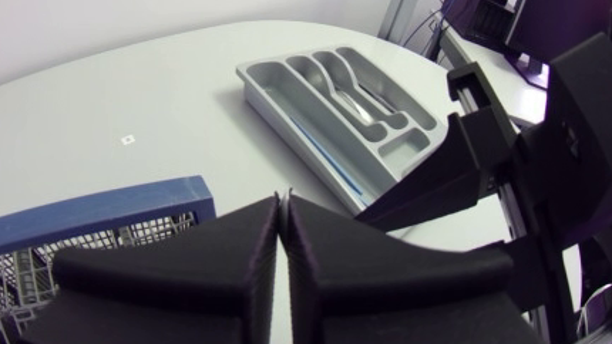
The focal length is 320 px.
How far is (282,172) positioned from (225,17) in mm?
480

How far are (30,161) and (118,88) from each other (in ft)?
0.671

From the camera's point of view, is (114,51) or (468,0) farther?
(468,0)

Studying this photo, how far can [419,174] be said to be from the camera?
0.137 m

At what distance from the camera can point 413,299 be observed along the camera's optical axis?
0.043m

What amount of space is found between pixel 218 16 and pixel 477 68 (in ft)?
2.280

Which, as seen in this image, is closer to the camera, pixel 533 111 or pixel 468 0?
pixel 533 111

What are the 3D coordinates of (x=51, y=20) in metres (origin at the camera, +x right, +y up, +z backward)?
(-0.464, 0.257, -0.403)

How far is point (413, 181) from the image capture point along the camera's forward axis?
5.43 inches

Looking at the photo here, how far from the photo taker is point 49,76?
438mm

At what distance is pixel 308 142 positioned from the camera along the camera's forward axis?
428mm

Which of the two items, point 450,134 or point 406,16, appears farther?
point 406,16

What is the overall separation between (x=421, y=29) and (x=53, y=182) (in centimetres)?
147.5

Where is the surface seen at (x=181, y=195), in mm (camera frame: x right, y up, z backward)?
(-59, -13, -147)

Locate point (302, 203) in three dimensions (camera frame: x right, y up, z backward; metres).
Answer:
(-0.001, -0.009, -0.093)

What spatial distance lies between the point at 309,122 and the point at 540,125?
434 millimetres

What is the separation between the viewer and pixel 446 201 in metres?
0.137

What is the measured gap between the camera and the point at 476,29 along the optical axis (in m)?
1.071

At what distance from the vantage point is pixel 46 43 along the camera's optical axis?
42.4 centimetres

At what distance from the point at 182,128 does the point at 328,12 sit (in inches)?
28.34

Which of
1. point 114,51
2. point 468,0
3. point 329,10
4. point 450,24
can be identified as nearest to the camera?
point 114,51

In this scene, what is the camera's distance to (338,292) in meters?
0.041

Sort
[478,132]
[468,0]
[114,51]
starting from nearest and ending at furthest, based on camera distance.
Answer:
[478,132], [114,51], [468,0]
